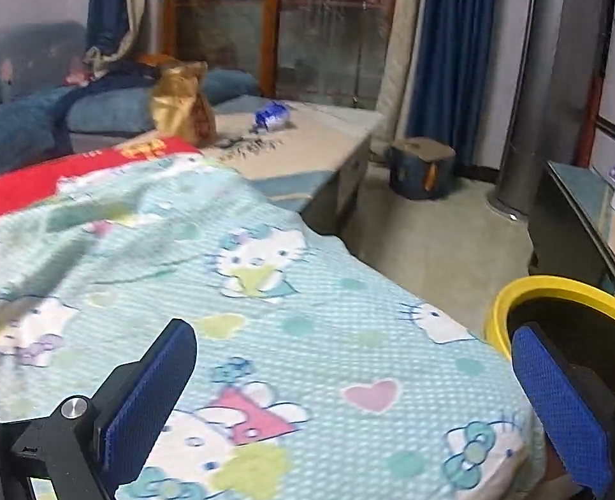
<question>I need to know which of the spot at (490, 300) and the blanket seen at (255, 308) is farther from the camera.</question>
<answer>The spot at (490, 300).</answer>
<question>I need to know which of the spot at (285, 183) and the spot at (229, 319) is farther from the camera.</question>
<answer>The spot at (285, 183).</answer>
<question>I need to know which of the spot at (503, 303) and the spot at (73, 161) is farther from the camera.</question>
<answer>The spot at (73, 161).</answer>
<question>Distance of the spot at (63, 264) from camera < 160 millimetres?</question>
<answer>No.</answer>
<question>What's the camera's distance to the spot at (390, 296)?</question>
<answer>About 331 millimetres.</answer>
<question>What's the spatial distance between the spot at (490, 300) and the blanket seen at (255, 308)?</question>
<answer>About 1127 millimetres.</answer>
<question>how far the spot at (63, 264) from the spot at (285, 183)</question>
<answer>About 634 millimetres.</answer>
